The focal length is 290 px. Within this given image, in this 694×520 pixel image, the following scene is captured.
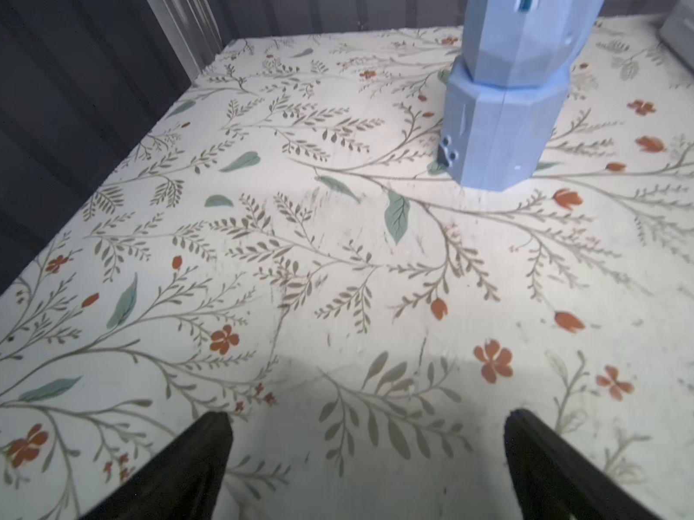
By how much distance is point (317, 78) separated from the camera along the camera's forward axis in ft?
0.928

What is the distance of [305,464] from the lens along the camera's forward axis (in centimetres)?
11.6

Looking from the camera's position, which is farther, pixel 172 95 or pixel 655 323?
pixel 172 95

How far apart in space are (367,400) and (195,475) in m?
0.065

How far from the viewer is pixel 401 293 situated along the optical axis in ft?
0.486

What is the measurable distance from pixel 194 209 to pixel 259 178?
0.049 metres

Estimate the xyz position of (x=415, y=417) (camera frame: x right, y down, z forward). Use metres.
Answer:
(0.028, 0.060, 0.118)

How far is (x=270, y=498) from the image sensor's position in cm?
11.2

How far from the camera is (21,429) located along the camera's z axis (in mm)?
143

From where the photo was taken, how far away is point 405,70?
265mm

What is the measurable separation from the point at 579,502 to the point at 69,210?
375 mm

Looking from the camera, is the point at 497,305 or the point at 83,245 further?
the point at 83,245

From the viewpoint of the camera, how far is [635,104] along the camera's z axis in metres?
0.196

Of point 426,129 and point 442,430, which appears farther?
point 426,129

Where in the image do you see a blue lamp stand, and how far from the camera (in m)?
[505,116], 0.140 m

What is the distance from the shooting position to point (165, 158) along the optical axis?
0.809 ft

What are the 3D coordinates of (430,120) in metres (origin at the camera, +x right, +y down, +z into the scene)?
(0.065, -0.100, 0.221)

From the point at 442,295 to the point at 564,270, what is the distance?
6.2 cm
